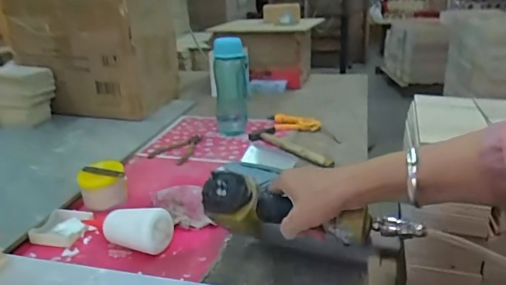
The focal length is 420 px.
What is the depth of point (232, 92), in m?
1.020
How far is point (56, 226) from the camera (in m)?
0.678
